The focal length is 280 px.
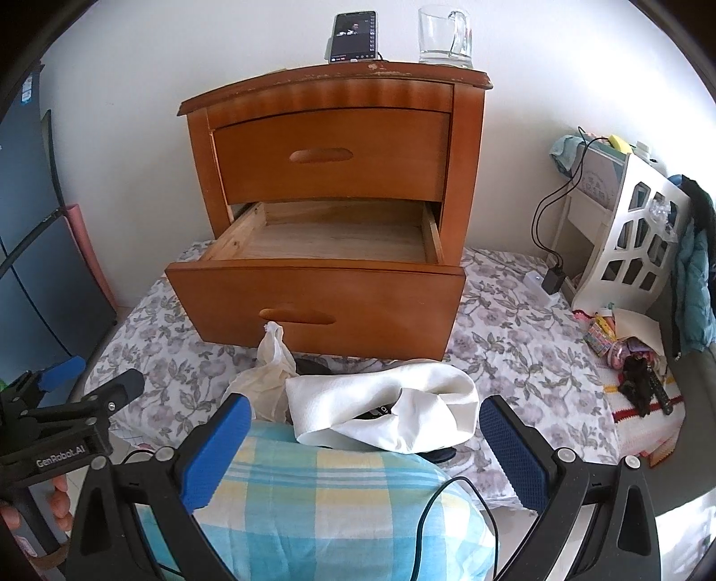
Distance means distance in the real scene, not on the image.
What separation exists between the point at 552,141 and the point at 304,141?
0.690 m

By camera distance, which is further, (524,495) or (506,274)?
(506,274)

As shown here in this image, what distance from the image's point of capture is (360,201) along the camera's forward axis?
51.9 centimetres

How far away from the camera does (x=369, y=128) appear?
12.73 inches

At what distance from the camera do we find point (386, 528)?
0.168 m

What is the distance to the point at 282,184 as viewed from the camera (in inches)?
15.60

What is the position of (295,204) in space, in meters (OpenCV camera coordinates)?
(-0.141, -0.231, 0.531)

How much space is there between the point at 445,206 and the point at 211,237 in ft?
2.826

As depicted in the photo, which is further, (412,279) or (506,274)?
(506,274)

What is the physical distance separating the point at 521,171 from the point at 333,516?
0.859m

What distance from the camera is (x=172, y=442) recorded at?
1.208 ft

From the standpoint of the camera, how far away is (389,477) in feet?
0.721

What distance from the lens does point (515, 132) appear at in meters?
0.534

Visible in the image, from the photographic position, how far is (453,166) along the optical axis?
1.120 ft

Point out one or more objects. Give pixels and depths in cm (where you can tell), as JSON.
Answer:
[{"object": "phone", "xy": [353, 35]}, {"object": "crumpled cream garment", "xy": [268, 371], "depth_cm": 34.9}, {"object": "glass mug", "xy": [445, 38]}, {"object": "white garment", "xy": [394, 402]}, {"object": "black cable", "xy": [423, 517]}, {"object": "white rack", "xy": [635, 250]}]

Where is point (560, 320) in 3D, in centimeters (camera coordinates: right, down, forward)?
(49.9, 1.3, 56.3)

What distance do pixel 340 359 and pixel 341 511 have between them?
0.335 meters

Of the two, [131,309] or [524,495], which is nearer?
[524,495]
